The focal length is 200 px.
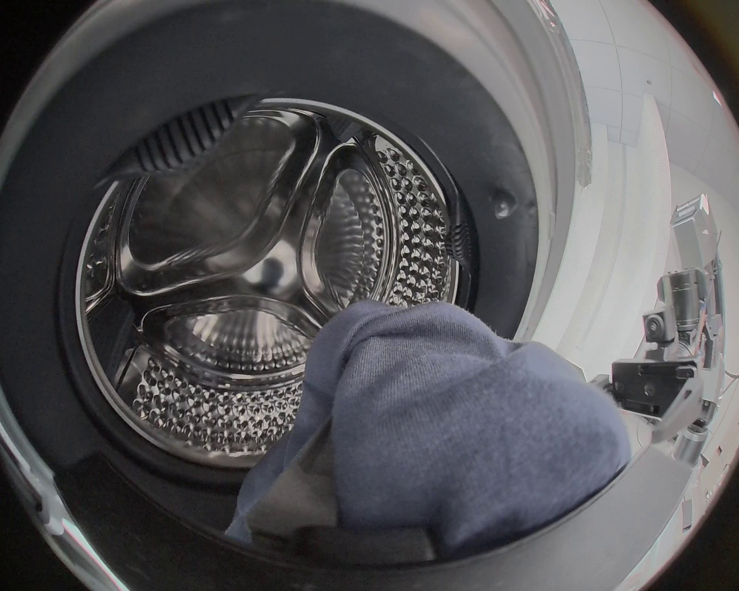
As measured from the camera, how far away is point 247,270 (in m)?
0.268

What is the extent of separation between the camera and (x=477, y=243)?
0.131m

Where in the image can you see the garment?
(462, 414)

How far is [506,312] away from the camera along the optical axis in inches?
5.53

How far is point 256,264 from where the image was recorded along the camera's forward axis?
271 mm

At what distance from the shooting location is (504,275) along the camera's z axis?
12.7cm

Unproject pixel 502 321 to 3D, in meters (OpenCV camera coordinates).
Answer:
(0.111, 0.022, 0.148)

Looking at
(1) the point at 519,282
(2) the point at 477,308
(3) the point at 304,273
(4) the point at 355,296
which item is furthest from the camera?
(4) the point at 355,296

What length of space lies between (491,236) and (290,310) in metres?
0.314

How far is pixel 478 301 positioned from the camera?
0.535 ft

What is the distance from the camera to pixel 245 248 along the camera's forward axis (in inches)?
9.97

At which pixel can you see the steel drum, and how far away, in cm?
(230, 269), 25.4 cm

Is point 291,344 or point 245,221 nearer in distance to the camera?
point 245,221

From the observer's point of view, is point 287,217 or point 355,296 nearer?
point 287,217

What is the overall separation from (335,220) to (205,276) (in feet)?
0.723

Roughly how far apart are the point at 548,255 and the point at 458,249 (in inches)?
3.85

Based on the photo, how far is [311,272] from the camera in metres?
0.325

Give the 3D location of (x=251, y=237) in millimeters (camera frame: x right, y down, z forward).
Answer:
(-166, -81, 252)

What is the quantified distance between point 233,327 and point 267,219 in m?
0.183
